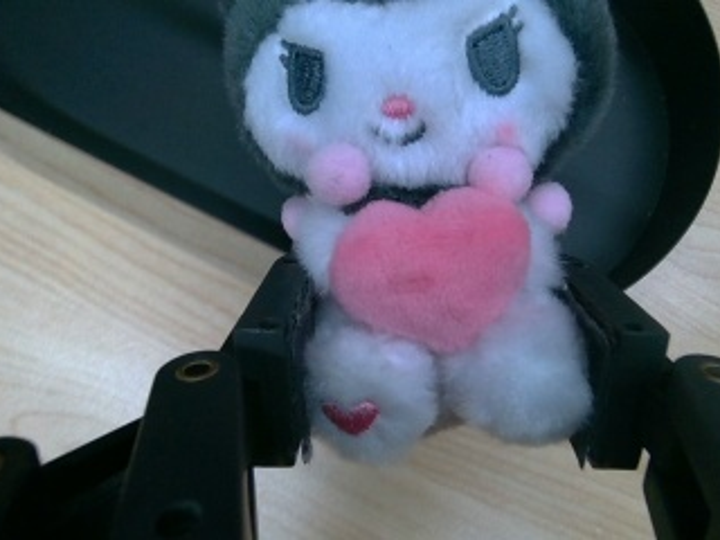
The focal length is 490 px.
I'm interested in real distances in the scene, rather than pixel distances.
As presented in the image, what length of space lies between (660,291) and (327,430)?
0.15 metres

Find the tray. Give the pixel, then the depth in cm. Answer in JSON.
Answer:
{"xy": [676, 136], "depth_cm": 17.2}

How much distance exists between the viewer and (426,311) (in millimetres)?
65

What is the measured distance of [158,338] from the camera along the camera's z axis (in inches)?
6.96

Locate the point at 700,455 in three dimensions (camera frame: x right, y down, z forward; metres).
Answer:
(0.039, 0.021, 0.054)

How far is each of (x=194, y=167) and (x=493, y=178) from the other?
0.14 meters

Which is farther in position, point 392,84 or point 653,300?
point 653,300

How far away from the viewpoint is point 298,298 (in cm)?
8.2

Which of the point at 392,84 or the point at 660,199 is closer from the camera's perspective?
the point at 392,84

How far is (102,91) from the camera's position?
188 mm

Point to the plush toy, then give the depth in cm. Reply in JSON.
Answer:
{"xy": [424, 226], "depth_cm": 6.5}

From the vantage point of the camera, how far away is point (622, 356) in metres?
0.07

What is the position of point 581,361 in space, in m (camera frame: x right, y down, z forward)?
(0.035, 0.014, 0.074)

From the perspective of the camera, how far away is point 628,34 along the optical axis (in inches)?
7.10

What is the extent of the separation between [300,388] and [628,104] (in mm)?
171

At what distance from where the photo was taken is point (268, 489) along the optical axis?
0.17 metres

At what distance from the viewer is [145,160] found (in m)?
0.18
